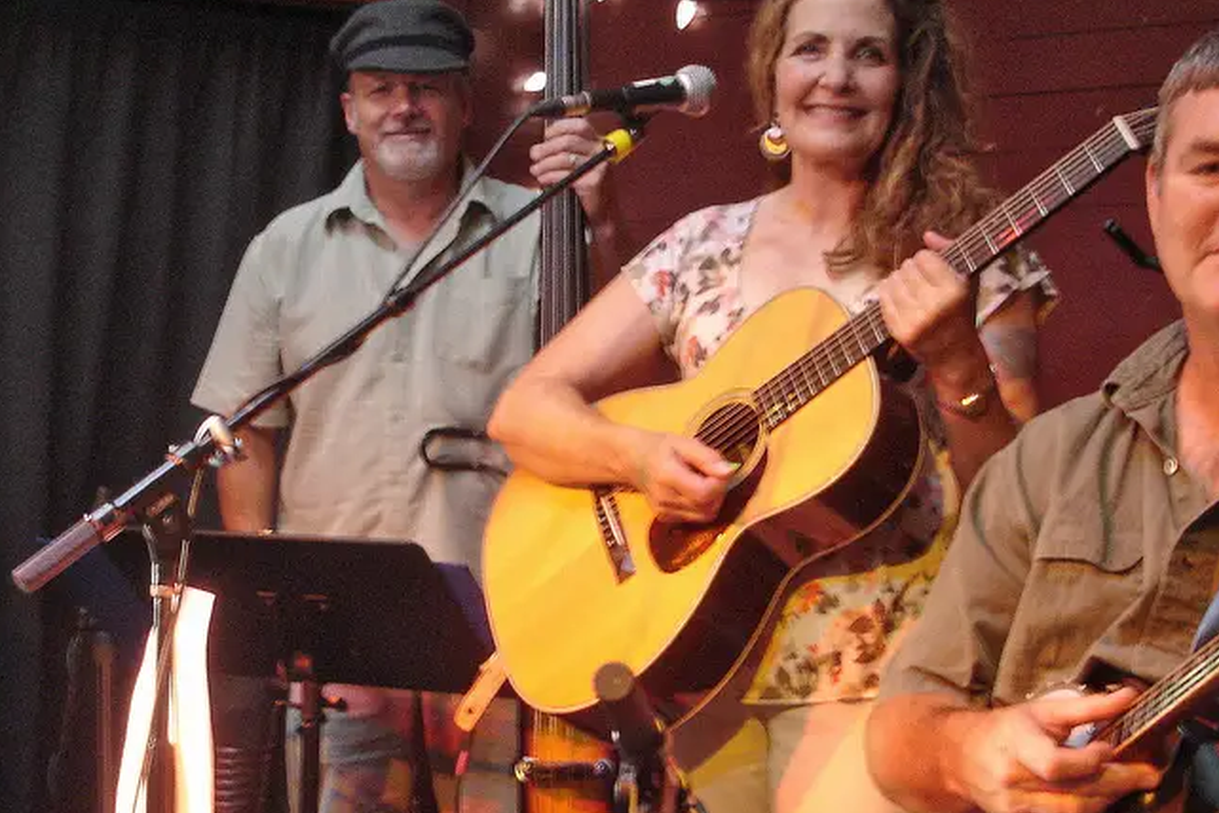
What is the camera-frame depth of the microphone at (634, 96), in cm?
269.1
